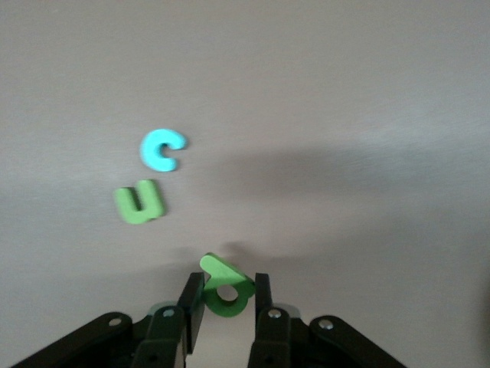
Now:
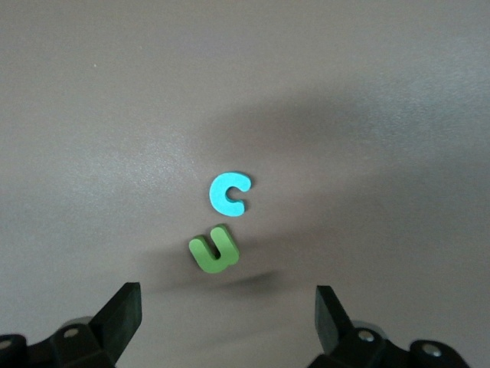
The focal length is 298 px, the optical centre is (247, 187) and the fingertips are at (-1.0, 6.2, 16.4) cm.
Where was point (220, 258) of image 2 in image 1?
[141, 210]
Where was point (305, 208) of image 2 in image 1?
[234, 175]
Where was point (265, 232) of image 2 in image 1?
[192, 192]
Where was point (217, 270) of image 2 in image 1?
[136, 221]
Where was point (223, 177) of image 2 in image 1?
[157, 133]
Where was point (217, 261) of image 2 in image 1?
[138, 212]
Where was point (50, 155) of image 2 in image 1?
out of view
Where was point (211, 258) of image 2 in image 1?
[133, 209]
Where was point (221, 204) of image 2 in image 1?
[150, 158]
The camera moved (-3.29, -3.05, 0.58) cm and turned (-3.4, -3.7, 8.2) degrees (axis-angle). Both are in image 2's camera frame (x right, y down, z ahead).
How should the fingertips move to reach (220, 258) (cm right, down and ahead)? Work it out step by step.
Same point in image 1: (141, 210)
Lens distortion: small
Corrected for the turn = (141, 210) rotated by (3.4, 3.7, -8.2) degrees = (166, 205)
Parallax in x = 166 − 220 = -54 px
Pixels from centre = 166 − 247 = -81 px
Depth = (focal length × move right − pixels from centre × move ahead) / parallax = (298 × (-3.29) − (-81) × 0.58) / (-54) = (-980.42 − (-46.98)) / (-54) = -933.44 / (-54) = 17.3 cm
Right of the camera = (x − centre x) × depth / focal length = (220 − 247) × 17.3 / 298 = -1.6 cm
Down from the camera = (y − centre y) × depth / focal length = (258 − 187) × 17.3 / 298 = 4.1 cm
From the fingertips = (right, down, depth) − fingertips = (-1.6, 4.1, 17.3) − (-1.0, 6.2, 16.4) = (-0.6, -2.1, 0.9) cm
Would closing now pinch that exact spot? no
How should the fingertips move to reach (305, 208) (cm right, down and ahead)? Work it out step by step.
Same point in image 1: (234, 175)
Lens distortion: small
Corrected for the turn = (234, 175) rotated by (3.4, 3.7, -8.2) degrees = (250, 158)
Parallax in x = 250 − 305 = -55 px
Pixels from centre = 250 − 247 = 3 px
Depth = (focal length × move right − pixels from centre × move ahead) / parallax = (298 × (-3.29) − 3 × 0.58) / (-55) = (-980.42 − 1.74) / (-55) = -982.16 / (-55) = 17.9 cm
Right of the camera = (x − centre x) × depth / focal length = (305 − 247) × 17.9 / 298 = 3.5 cm
Down from the camera = (y − centre y) × depth / focal length = (208 − 187) × 17.9 / 298 = 1.3 cm
From the fingertips = (right, down, depth) − fingertips = (3.5, 1.3, 17.9) − (-1.0, 6.2, 16.4) = (4.5, -4.9, 1.5) cm
Would closing now pinch that exact spot? no
